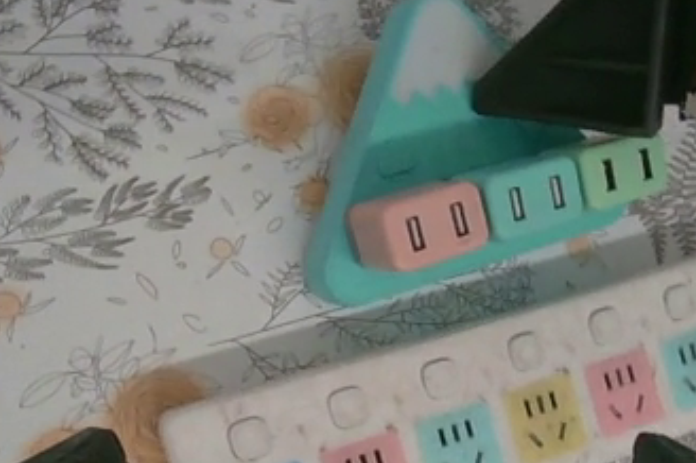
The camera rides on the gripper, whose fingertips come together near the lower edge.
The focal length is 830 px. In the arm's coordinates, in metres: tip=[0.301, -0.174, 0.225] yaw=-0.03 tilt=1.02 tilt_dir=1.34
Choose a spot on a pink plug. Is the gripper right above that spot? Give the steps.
Pink plug: at (419, 226)
Spot straight below the gripper: (235, 442)
Gap right in the picture ≈ 0.057 m
Gap up in the picture ≈ 0.078 m
Picture right, in the arm's axes = (cos(yaw), sin(yaw)) = (cos(-0.03), sin(-0.03)) = (1.000, -0.030)
Picture up, in the arm's axes = (-sin(yaw), cos(yaw)) = (0.030, 1.000)
Move = gap right · picture right + gap up · picture up = 0.057 · (1.000, -0.030) + 0.078 · (0.030, 1.000) = (0.059, 0.076) m
Target = tip + move = (0.301, -0.174) + (0.059, 0.076) = (0.360, -0.098) m
Distance to move = √(0.059² + 0.076²) = 0.096 m
Lined up (within 0.02 m)? 0.096 ≥ 0.02, so no
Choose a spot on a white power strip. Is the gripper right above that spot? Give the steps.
White power strip: at (482, 427)
Spot straight below the gripper: (235, 442)
Gap right in the picture ≈ 0.106 m
Gap up in the picture ≈ 0.006 m
Picture right, in the arm's axes = (cos(yaw), sin(yaw)) = (cos(-0.03), sin(-0.03)) = (1.000, -0.030)
Picture up, in the arm's axes = (-sin(yaw), cos(yaw)) = (0.030, 1.000)
Move = gap right · picture right + gap up · picture up = 0.106 · (1.000, -0.030) + 0.006 · (0.030, 1.000) = (0.106, 0.003) m
Target = tip + move = (0.301, -0.174) + (0.106, 0.003) = (0.407, -0.171) m
Distance to move = √(0.106² + 0.003²) = 0.106 m
Lined up (within 0.02 m)? 0.106 ≥ 0.02, so no
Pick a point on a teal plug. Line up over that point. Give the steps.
Teal plug: at (535, 198)
Spot straight below the gripper: (235, 442)
Gap right in the picture ≈ 0.104 m
Gap up in the picture ≈ 0.092 m
Picture right, in the arm's axes = (cos(yaw), sin(yaw)) = (cos(-0.03), sin(-0.03)) = (1.000, -0.030)
Picture up, in the arm's axes = (-sin(yaw), cos(yaw)) = (0.030, 1.000)
Move = gap right · picture right + gap up · picture up = 0.104 · (1.000, -0.030) + 0.092 · (0.030, 1.000) = (0.107, 0.089) m
Target = tip + move = (0.301, -0.174) + (0.107, 0.089) = (0.408, -0.085) m
Distance to move = √(0.107² + 0.089²) = 0.139 m
Lined up to begin with (within 0.02 m)? 0.139 ≥ 0.02, so no
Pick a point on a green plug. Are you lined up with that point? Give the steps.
Green plug: at (624, 173)
Spot straight below the gripper: (235, 442)
Gap right in the picture ≈ 0.144 m
Gap up in the picture ≈ 0.106 m
Picture right, in the arm's axes = (cos(yaw), sin(yaw)) = (cos(-0.03), sin(-0.03)) = (1.000, -0.030)
Picture up, in the arm's axes = (-sin(yaw), cos(yaw)) = (0.030, 1.000)
Move = gap right · picture right + gap up · picture up = 0.144 · (1.000, -0.030) + 0.106 · (0.030, 1.000) = (0.147, 0.102) m
Target = tip + move = (0.301, -0.174) + (0.147, 0.102) = (0.448, -0.072) m
Distance to move = √(0.147² + 0.102²) = 0.179 m
Lined up (within 0.02 m)? 0.179 ≥ 0.02, so no
